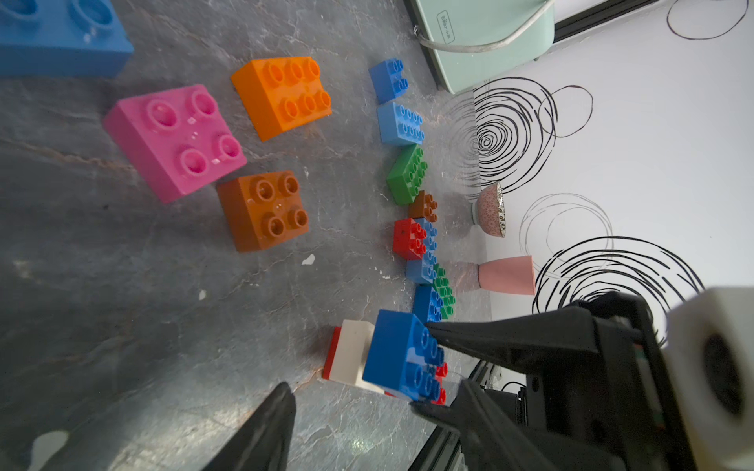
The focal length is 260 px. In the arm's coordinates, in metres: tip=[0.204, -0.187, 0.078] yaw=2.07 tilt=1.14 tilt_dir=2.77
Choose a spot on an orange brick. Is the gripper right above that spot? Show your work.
Orange brick: at (279, 85)
Going straight down, the gripper lands at: (253, 358)
Gap right in the image ≈ -0.007 m (measured parallel to the ground, though from here the point appears right of the landing spot)
Gap up in the image ≈ 0.130 m
Image right, in the arm's axes = (cos(yaw), sin(yaw)) = (cos(2.07), sin(2.07)) = (-0.479, 0.878)
Image up, in the arm's axes = (-sin(yaw), cos(yaw)) = (-0.878, -0.479)
Move = gap right * image right + gap up * image up = -0.007 * (-0.479, 0.878) + 0.130 * (-0.878, -0.479) = (-0.111, -0.068) m
New position = tip + move = (0.204, -0.187) + (-0.111, -0.068) = (0.093, -0.255) m
Length of the move = sqrt((-0.111)^2 + (-0.068)^2) = 0.130 m
Lined up (within 0.02 m)? 0.130 >= 0.02, so no
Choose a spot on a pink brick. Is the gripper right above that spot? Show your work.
Pink brick: at (169, 130)
Going straight down, the gripper lands at: (253, 358)
Gap right in the image ≈ -0.053 m
Gap up in the image ≈ 0.083 m
Image right, in the arm's axes = (cos(yaw), sin(yaw)) = (cos(2.07), sin(2.07)) = (-0.479, 0.878)
Image up, in the arm's axes = (-sin(yaw), cos(yaw)) = (-0.878, -0.479)
Move = gap right * image right + gap up * image up = -0.053 * (-0.479, 0.878) + 0.083 * (-0.878, -0.479) = (-0.047, -0.086) m
New position = tip + move = (0.204, -0.187) + (-0.047, -0.086) = (0.157, -0.273) m
Length of the move = sqrt((-0.047)^2 + (-0.086)^2) = 0.098 m
Lined up (within 0.02 m)? 0.098 >= 0.02, so no
